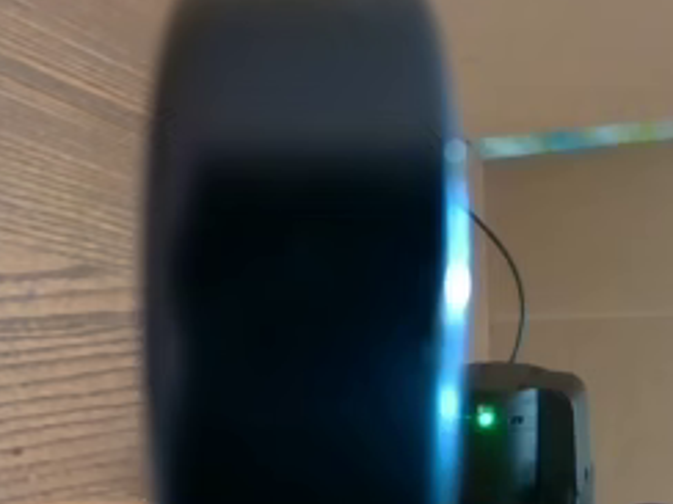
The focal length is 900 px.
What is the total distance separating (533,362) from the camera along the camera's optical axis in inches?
45.14

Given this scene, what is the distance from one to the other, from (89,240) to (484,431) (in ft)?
0.742

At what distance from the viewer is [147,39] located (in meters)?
0.536

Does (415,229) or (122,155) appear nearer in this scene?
(415,229)

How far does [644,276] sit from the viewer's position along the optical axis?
1103 millimetres

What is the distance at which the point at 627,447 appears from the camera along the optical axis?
108.1 centimetres

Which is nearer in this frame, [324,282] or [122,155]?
[324,282]

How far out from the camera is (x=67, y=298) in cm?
45.8

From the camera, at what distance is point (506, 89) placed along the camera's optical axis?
3.174ft

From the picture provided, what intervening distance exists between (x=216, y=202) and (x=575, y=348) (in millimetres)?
1127

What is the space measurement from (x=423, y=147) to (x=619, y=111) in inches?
41.26

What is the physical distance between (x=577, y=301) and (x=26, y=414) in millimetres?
837

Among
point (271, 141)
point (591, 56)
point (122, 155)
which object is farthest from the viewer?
point (591, 56)

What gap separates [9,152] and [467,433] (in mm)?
262

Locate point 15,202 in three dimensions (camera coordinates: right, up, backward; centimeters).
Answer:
(-15.6, 2.4, -43.0)

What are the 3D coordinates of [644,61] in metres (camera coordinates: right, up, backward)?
(0.302, 0.188, -0.879)

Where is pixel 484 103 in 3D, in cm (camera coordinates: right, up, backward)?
(16.6, 16.9, -100.9)

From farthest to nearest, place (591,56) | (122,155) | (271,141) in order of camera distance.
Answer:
(591,56), (122,155), (271,141)

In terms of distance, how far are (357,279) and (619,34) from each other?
0.837 m

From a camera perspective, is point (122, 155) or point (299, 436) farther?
point (122, 155)

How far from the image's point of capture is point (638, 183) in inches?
44.26

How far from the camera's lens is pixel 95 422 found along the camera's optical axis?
0.472 meters

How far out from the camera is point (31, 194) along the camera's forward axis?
1.444ft
